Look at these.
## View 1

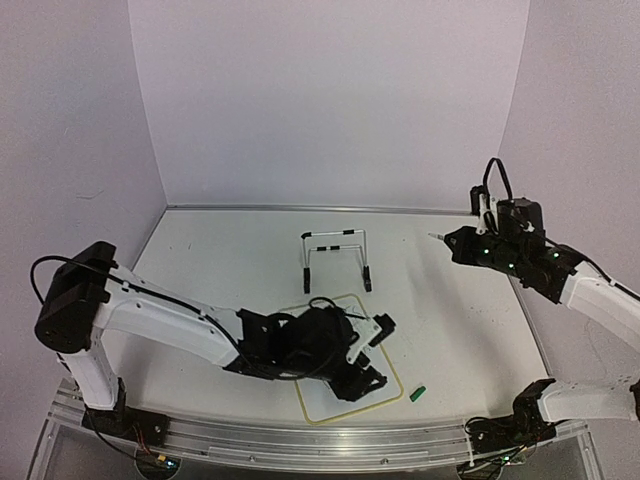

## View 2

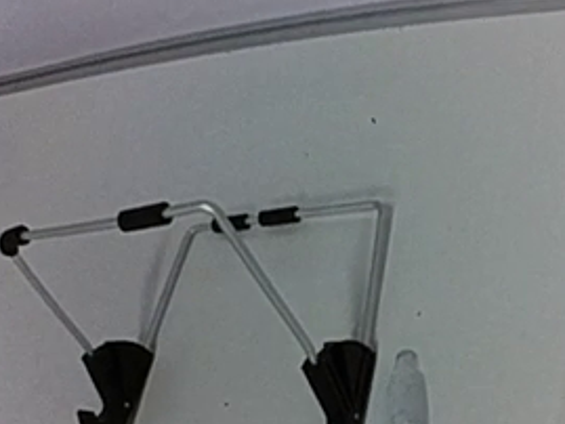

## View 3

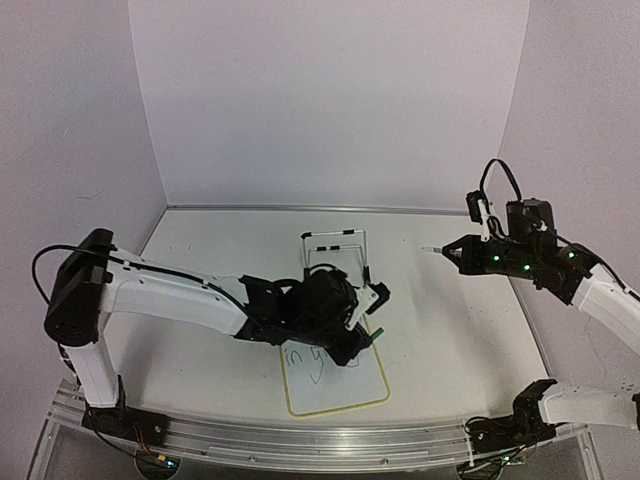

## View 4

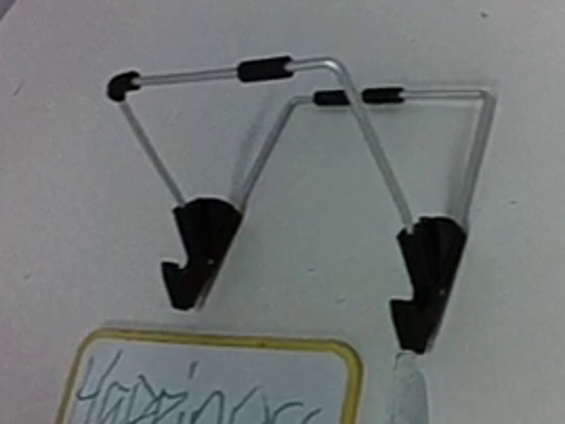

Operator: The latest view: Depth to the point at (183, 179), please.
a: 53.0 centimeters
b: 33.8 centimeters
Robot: a: 53.0 centimeters
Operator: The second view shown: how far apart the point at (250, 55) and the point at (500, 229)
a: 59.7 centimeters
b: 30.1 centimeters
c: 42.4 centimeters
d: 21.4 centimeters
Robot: b: 30.1 centimeters
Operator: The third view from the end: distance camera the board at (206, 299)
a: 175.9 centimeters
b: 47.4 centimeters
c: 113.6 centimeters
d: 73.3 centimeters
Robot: b: 47.4 centimeters
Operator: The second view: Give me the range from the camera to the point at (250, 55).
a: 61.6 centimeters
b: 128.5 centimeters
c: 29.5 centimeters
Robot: a: 61.6 centimeters
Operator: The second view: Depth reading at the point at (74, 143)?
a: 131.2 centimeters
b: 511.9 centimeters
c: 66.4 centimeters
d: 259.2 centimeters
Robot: c: 66.4 centimeters
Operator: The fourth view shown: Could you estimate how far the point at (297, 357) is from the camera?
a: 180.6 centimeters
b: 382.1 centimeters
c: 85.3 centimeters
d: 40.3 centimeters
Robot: d: 40.3 centimeters
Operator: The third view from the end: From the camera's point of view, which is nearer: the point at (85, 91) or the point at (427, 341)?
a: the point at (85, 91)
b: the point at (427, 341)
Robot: b: the point at (427, 341)
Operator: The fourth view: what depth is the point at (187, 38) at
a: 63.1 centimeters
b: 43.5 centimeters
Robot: a: 63.1 centimeters
